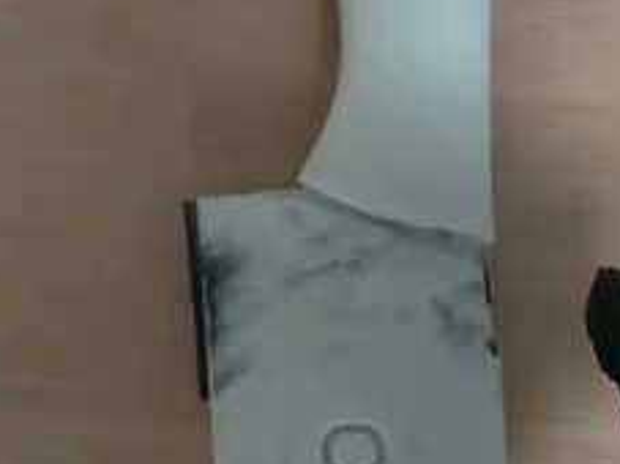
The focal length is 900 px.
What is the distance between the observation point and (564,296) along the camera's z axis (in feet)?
0.55

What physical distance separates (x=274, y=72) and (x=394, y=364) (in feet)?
0.19

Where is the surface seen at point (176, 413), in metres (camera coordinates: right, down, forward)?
(-0.024, 0.032, 0.153)

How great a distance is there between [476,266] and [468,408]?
0.91 inches

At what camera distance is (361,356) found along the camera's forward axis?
0.481 ft

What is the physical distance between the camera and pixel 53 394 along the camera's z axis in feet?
0.49

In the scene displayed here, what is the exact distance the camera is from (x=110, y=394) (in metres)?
0.15

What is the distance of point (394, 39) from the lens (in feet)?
0.51

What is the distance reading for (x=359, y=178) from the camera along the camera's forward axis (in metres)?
0.15

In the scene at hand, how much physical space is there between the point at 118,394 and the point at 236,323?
0.081ft

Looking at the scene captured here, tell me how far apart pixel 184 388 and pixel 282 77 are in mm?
59

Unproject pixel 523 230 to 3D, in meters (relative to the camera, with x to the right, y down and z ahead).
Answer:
(0.038, 0.000, 0.168)

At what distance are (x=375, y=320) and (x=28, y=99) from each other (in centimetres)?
7.3

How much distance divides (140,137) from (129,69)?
0.51 inches

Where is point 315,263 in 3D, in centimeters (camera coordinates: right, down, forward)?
(0.1, 0.5, 14.8)

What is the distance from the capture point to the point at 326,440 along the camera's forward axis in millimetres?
145

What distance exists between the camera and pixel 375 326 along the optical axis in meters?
0.15

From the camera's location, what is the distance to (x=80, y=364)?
0.15 meters
